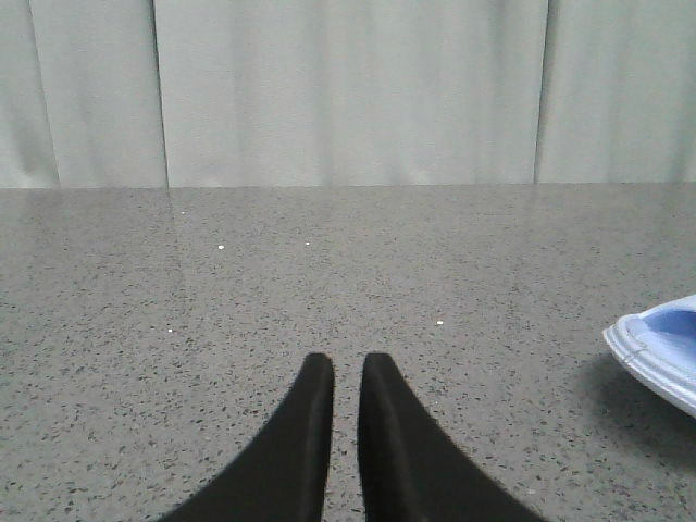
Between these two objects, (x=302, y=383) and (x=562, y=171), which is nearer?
(x=302, y=383)

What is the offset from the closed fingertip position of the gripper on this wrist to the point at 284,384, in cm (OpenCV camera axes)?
(-3.3, 4.2, 16.0)

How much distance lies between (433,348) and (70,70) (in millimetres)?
491

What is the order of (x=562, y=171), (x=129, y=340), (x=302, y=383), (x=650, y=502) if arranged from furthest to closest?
(x=562, y=171) > (x=129, y=340) > (x=650, y=502) > (x=302, y=383)

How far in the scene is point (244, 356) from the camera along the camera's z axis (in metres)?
0.299

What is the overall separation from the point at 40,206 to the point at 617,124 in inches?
25.43

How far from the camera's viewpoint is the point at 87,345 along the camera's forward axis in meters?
0.310

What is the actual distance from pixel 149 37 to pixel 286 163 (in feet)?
0.625

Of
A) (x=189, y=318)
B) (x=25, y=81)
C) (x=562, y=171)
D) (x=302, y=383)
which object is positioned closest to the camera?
(x=302, y=383)

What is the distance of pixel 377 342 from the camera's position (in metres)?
0.314

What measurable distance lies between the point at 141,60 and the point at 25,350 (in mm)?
365

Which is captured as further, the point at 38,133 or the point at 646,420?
the point at 38,133

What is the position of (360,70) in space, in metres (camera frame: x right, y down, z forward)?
(0.013, -0.189, 0.602)

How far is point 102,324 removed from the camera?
33.1 cm

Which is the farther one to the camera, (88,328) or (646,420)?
(88,328)

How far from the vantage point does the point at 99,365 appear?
291 millimetres

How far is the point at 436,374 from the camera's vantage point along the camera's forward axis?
0.284m

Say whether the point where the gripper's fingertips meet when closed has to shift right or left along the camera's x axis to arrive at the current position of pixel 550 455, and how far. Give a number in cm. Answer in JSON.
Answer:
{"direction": "right", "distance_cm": 8.7}

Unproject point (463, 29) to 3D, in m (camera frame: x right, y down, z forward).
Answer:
(0.125, -0.228, 0.590)

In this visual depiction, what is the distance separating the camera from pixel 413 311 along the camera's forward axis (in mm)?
348

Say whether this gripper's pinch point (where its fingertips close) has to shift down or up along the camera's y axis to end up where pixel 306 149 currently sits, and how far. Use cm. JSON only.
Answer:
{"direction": "up", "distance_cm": 13.6}

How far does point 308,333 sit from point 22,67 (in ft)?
1.515

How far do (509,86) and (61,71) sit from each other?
485 millimetres

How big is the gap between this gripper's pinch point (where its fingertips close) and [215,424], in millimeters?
154

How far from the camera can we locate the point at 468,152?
63.7 cm

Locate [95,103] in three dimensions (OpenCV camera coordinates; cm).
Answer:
(-27.3, -14.5, 58.1)

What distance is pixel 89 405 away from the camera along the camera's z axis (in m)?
0.261
